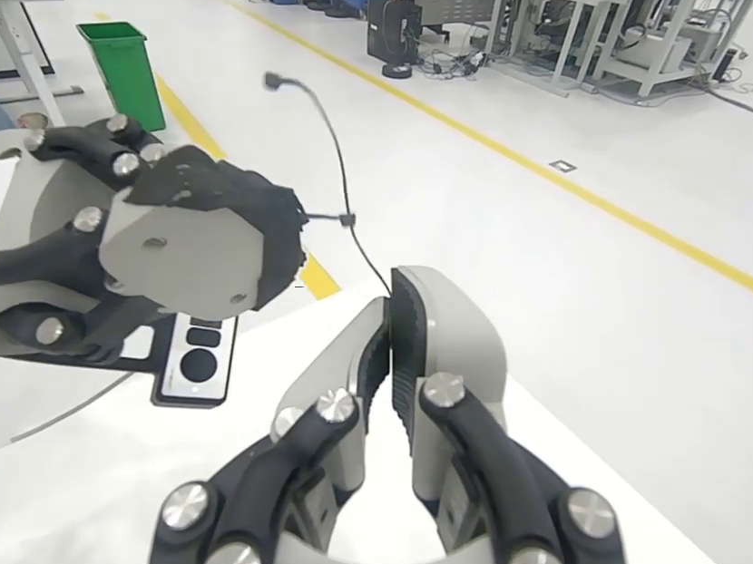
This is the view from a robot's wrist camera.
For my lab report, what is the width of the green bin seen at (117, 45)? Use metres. Around 0.234 m, I'd say.
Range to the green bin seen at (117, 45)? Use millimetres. 1910 mm, roughly.
